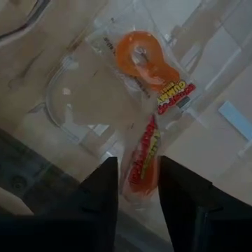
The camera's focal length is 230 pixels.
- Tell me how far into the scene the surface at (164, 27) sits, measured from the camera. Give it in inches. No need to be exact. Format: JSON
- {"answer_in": 6}
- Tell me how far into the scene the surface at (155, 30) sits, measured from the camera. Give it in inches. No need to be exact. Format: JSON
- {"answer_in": 6}
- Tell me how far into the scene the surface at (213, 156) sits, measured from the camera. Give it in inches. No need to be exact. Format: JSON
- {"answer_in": 7}
